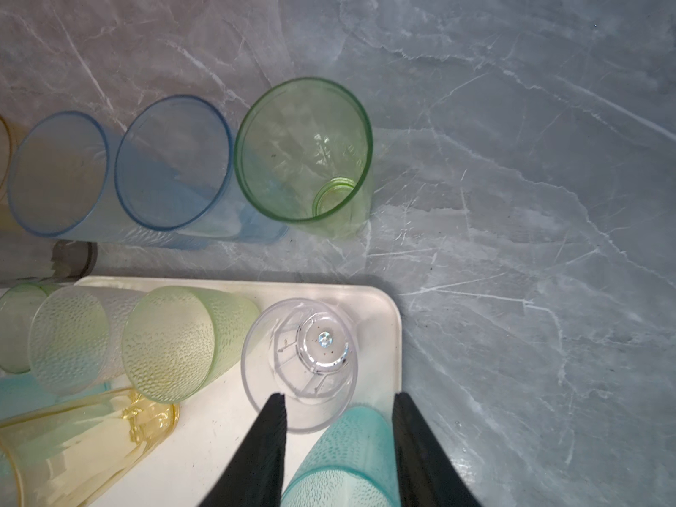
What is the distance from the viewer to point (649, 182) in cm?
24.8

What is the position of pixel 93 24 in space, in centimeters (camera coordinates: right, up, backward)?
(-33.9, 29.8, -39.4)

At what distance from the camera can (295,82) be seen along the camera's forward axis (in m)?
0.169

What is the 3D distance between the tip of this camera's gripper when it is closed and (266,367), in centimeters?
14.7

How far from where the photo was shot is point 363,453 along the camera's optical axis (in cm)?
18.0

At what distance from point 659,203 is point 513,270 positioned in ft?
0.445

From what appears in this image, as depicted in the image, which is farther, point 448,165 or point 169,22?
point 169,22

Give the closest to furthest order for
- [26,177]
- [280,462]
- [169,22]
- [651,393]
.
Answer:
[280,462], [26,177], [651,393], [169,22]

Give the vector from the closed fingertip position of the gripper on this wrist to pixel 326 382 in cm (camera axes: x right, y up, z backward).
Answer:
(-1.2, -6.6, -17.7)

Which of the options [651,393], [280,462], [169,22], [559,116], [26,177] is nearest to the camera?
[280,462]

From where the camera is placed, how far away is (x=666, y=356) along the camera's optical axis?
0.767 feet

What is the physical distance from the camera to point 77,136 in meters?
0.212

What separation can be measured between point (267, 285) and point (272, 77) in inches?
9.00

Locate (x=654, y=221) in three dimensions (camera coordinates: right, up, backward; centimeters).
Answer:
(28.1, 2.7, -24.5)

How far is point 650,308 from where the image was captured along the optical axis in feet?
0.785

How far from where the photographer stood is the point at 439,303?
0.892 ft

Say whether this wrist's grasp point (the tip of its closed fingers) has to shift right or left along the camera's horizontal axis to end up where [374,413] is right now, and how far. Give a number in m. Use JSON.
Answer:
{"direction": "right", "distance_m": 0.032}

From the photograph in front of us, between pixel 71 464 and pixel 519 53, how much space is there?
0.495m

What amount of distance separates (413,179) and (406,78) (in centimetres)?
10.7

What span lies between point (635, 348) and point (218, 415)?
0.389 meters

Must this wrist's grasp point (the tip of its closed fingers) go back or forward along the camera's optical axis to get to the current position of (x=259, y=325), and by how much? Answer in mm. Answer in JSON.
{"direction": "forward", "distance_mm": 114}

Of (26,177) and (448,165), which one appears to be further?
(448,165)

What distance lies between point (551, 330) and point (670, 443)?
0.113m

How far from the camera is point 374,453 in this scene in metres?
0.185

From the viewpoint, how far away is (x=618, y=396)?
0.238 metres

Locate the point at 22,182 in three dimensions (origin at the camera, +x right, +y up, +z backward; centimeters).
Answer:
(-22.3, 4.7, -20.5)

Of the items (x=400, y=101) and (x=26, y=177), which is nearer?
(x=26, y=177)
